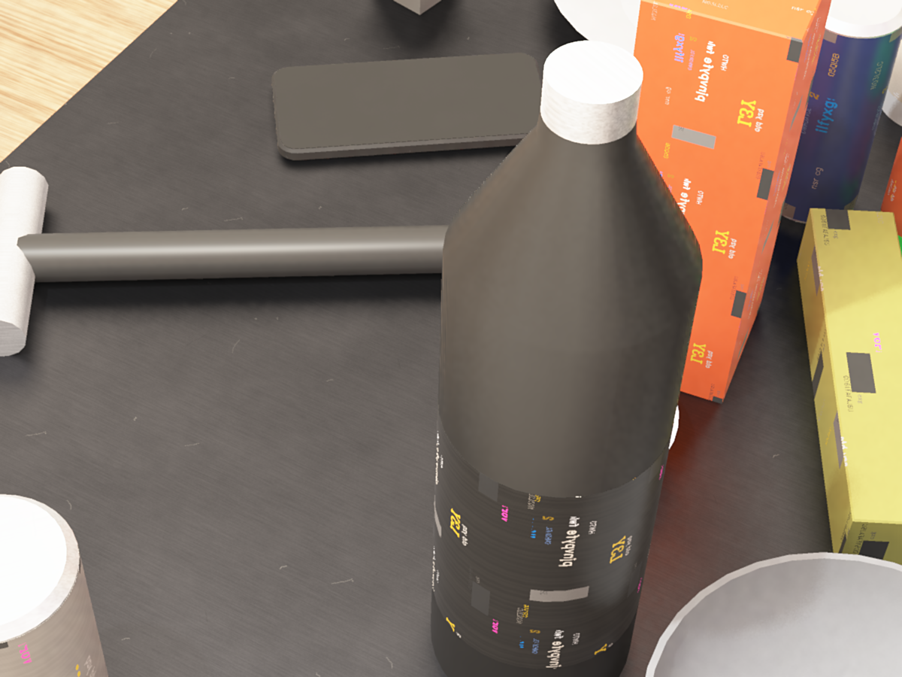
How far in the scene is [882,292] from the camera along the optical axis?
0.837 meters

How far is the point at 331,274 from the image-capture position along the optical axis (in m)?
0.880

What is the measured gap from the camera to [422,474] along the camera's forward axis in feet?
2.639

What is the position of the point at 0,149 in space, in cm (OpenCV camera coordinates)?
(-60.8, -25.5, 230.2)

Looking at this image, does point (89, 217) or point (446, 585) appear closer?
point (446, 585)

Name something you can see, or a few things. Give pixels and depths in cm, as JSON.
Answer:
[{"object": "phone", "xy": [405, 105], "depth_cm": 97.1}, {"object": "box", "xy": [857, 373], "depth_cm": 80.1}]

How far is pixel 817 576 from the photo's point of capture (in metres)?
0.724

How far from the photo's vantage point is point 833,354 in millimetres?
809

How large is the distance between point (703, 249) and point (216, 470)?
249 millimetres

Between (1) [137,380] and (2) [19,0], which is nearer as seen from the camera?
(1) [137,380]

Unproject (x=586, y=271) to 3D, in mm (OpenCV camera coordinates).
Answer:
(43, -21, 538)

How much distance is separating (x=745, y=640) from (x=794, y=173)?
28.4cm

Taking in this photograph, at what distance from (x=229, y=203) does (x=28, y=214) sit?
0.108m

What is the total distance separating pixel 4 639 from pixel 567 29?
0.571m

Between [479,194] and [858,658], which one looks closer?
[479,194]

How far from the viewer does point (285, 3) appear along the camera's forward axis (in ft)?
3.429

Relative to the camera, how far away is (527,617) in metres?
0.663

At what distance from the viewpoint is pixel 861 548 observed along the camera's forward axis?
75.9 cm
